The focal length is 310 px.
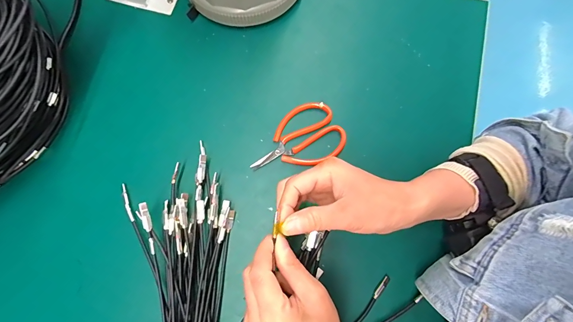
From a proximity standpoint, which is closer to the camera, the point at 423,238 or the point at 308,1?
the point at 423,238

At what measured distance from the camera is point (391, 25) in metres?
0.408

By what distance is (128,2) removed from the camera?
0.425 m

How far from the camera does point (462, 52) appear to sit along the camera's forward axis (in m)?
0.394

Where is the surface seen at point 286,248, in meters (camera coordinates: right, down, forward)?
(0.000, 0.072, 0.258)

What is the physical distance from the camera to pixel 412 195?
274mm

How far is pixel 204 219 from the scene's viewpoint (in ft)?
1.145

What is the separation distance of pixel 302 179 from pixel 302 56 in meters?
0.206

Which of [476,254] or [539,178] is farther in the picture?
[539,178]

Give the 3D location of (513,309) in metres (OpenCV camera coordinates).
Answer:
(0.163, 0.107, 0.226)

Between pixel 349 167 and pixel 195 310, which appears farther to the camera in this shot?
pixel 195 310

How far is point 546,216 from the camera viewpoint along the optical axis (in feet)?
0.736

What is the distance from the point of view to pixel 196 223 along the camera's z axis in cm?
34.7

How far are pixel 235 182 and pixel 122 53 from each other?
0.761 feet

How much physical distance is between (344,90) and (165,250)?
0.283 metres

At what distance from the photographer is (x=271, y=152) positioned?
0.374 meters

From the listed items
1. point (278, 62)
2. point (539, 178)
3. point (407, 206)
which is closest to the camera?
point (407, 206)

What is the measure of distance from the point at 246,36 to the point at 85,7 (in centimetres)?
21.8

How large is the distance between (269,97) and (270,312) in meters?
0.258

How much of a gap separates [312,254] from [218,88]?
23.2 centimetres

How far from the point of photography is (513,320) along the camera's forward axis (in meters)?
0.225

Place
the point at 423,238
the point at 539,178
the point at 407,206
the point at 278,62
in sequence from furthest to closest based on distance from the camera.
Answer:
1. the point at 278,62
2. the point at 423,238
3. the point at 539,178
4. the point at 407,206

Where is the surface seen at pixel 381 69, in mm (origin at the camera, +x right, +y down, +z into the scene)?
(123, -118, 403)
